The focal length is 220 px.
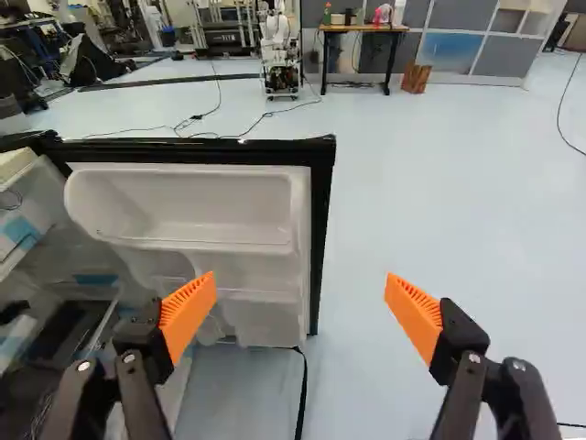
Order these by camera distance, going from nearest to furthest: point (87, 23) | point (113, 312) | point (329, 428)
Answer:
point (113, 312), point (329, 428), point (87, 23)

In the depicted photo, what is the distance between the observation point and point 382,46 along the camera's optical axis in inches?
120.12

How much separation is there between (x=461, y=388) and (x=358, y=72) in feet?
13.662

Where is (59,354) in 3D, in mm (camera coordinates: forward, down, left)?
(480, 287, 560)

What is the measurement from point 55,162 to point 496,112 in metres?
3.724

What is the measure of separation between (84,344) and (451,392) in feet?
2.459

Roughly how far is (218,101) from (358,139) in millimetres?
2081

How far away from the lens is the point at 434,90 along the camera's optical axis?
314.7 centimetres

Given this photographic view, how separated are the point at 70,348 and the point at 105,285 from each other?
0.165 meters

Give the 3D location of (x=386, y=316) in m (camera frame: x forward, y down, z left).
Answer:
(0.940, 0.375, -0.365)

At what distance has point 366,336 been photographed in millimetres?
881

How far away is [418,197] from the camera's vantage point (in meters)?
1.498

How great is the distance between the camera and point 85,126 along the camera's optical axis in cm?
249.1

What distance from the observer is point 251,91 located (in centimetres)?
325.3

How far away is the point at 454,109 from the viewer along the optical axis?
8.529ft

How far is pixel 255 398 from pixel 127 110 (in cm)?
364.7

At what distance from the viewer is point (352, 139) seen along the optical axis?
2109 millimetres

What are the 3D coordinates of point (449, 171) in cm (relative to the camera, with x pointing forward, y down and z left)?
(171.0, -45.4, -115.6)

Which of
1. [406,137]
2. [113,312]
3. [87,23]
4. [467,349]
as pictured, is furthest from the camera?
[87,23]

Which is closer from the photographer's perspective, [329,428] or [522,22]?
[329,428]

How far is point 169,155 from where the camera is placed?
33.0cm

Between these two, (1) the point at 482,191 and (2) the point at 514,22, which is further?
(2) the point at 514,22
